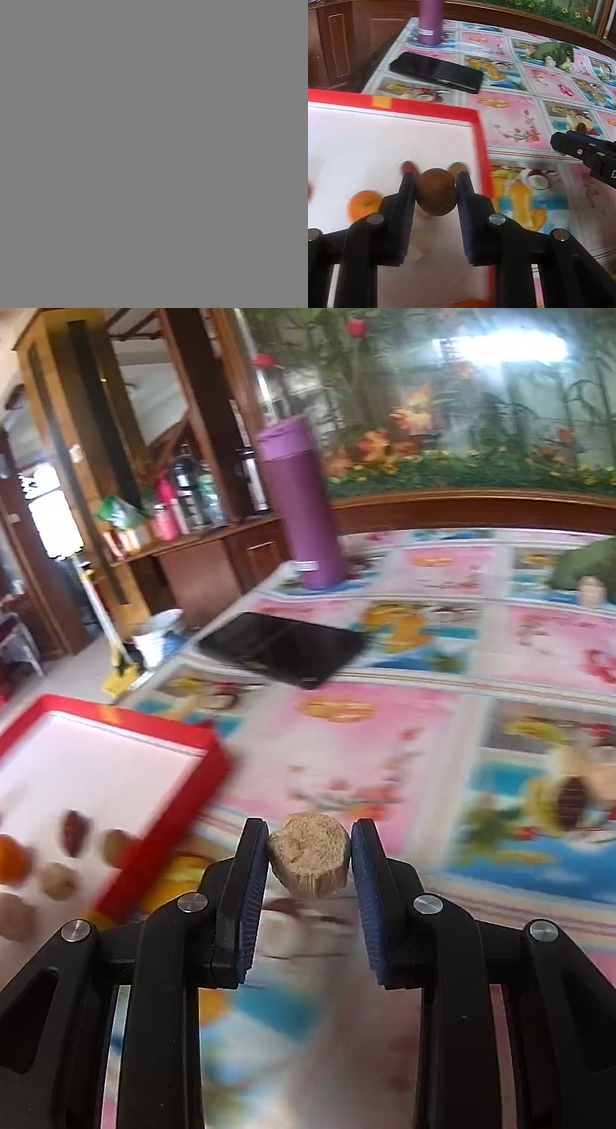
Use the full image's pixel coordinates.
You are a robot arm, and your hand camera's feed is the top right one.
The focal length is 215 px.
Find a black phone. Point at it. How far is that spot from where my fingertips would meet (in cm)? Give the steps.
Where the fingertips would meet: at (434, 179), depth ≈ 13.1 cm
Black phone: at (436, 71), depth ≈ 37.9 cm
Forward = object depth - fingertip depth = 37.9 - 13.1 = 24.8 cm
Right of the fingertips ≈ 0.4 cm
Down from the fingertips ≈ -12.8 cm
Total distance = √(forward² + right² + down²) = √(24.8² + 0.4² + (-12.8)²) = 27.9 cm
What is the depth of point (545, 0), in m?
1.155
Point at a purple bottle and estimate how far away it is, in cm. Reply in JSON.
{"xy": [433, 0], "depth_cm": 43.8}
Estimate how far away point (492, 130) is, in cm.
29.5
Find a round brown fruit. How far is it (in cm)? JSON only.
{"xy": [437, 191], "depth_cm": 11.5}
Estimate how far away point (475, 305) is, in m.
0.110
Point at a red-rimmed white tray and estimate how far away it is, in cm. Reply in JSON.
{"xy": [382, 102], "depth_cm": 27.0}
